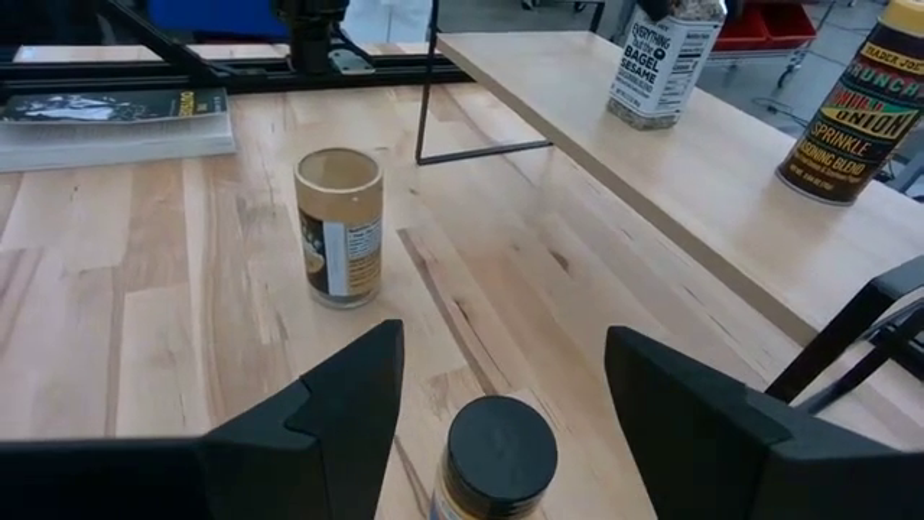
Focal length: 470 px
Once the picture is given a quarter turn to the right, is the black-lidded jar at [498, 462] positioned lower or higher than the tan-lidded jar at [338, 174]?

Lower

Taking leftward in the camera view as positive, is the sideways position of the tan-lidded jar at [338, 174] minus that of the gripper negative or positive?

Positive

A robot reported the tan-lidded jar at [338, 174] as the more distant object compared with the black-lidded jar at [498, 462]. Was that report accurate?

Yes

